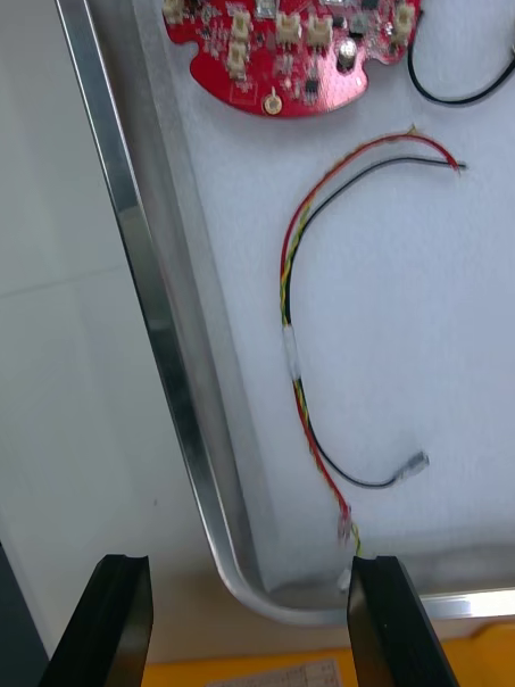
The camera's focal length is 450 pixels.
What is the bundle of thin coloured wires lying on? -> The wires are lying on the white lining inside the metal tray.
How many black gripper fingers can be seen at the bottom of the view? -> Two
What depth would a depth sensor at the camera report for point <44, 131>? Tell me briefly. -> 0.196 metres, roughly.
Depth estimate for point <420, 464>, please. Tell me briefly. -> 0.204 metres.
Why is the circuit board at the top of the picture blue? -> It isn't blue; the circuit board is red.
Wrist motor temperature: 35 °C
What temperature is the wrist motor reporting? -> 35 °C
